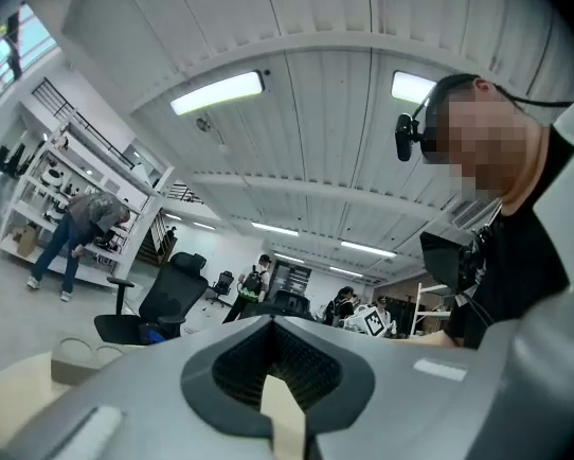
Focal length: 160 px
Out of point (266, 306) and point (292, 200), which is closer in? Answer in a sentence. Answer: In the comparison between point (266, 306) and point (292, 200), the closer to the camera is point (266, 306).
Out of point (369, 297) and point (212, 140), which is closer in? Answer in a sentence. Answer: In the comparison between point (369, 297) and point (212, 140), the closer to the camera is point (212, 140).
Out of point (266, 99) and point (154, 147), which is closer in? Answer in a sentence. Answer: In the comparison between point (266, 99) and point (154, 147), the closer to the camera is point (266, 99).
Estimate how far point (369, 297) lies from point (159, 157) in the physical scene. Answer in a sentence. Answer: The actual distance between point (159, 157) and point (369, 297) is close to 814 centimetres.
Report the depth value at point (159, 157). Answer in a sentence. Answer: The distance from the camera to point (159, 157) is 255 centimetres.
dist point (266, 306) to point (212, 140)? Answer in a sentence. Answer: The real-world distance between point (266, 306) and point (212, 140) is approximately 255 centimetres.
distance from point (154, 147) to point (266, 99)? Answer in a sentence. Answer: distance from point (154, 147) to point (266, 99) is roughly 244 centimetres
